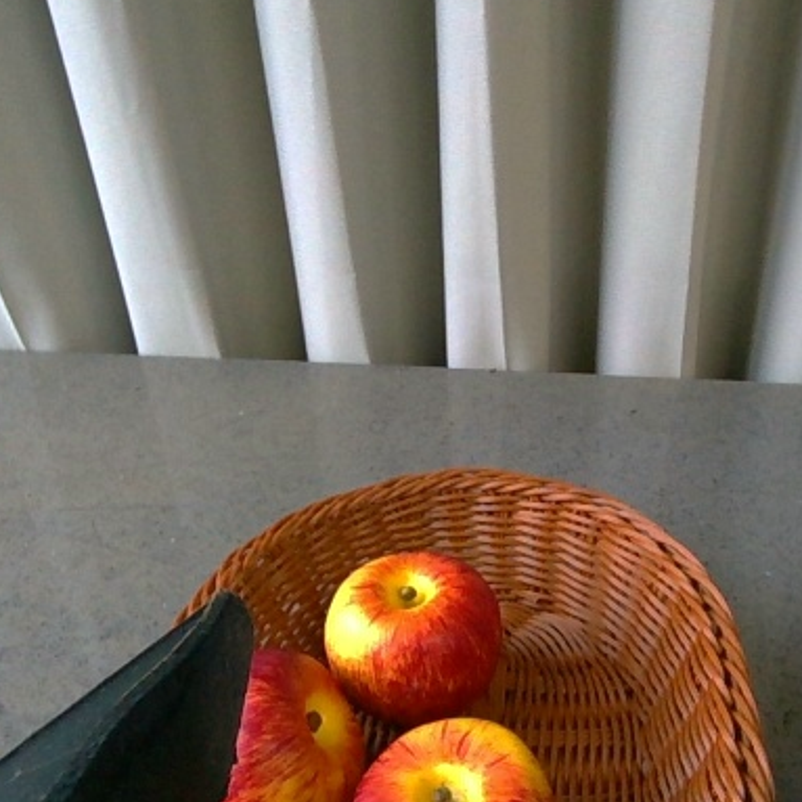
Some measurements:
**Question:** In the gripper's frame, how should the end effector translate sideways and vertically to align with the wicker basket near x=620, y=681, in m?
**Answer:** right 0.045m, down 0.218m

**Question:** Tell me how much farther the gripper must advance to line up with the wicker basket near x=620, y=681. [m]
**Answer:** 0.203m

